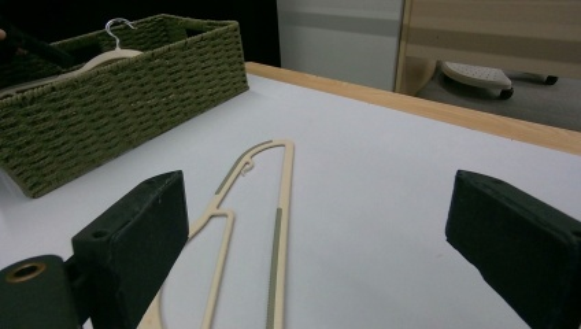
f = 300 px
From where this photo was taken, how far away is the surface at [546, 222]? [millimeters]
Approximately 65mm.

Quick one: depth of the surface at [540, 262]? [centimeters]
Depth: 6.5cm.

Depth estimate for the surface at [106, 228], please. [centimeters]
Maybe 6.3cm.

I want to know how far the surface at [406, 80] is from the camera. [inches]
61.3in from the camera.

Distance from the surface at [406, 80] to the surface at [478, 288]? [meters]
approx 1.508m

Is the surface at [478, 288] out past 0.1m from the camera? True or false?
True.

